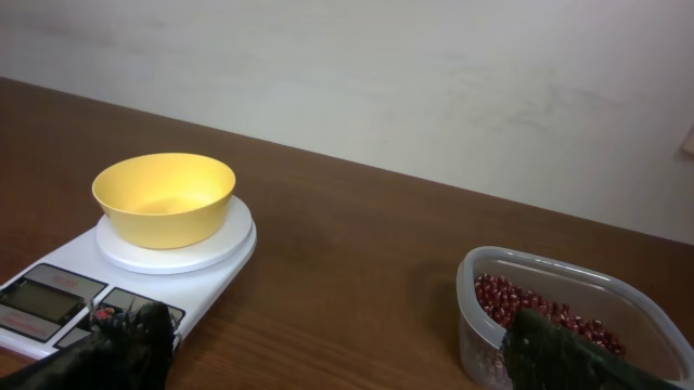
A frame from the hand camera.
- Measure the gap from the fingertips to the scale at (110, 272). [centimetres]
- 28.6 cm.
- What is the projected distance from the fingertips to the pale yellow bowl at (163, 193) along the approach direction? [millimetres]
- 263 mm.
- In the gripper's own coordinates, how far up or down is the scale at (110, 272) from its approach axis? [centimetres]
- Down by 11.3 cm.
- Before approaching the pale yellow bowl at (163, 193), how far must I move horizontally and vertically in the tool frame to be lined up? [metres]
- Left by 0.192 m / down by 0.081 m.
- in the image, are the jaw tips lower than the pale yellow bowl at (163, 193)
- Yes.
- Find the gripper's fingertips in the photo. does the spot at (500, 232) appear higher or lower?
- Higher.
